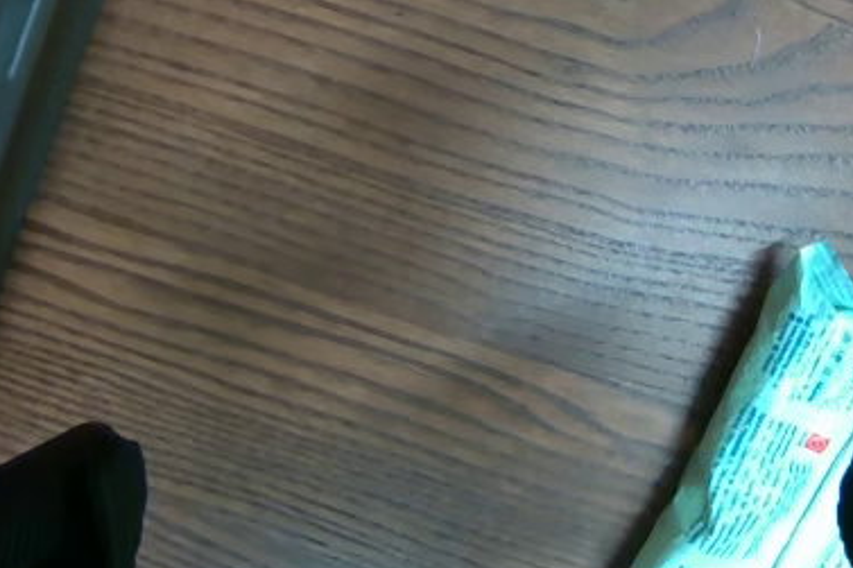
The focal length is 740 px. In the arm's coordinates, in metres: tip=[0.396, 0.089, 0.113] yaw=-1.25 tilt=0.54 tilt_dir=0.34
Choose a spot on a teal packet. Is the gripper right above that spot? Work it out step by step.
Teal packet: pixel (851, 374)
Where the gripper would land: (486, 357)
Error right in the image: about 0.090 m
Error up in the image: about -0.001 m
Image right, in the arm's axes = (cos(yaw), sin(yaw)) = (cos(-1.25), sin(-1.25)) = (0.315, -0.949)
Image up, in the arm's axes = (-sin(yaw), cos(yaw)) = (0.949, 0.315)
Move = error right * image right + error up * image up = 0.090 * (0.315, -0.949) + (-0.001) * (0.949, 0.315) = (0.027, -0.086) m
Target = tip + move = (0.396, 0.089) + (0.027, -0.086) = (0.423, 0.003) m
Length of the move = sqrt(0.027^2 + (-0.086)^2) = 0.090 m
Lined up (within 0.02 m)? 0.090 >= 0.02, so no
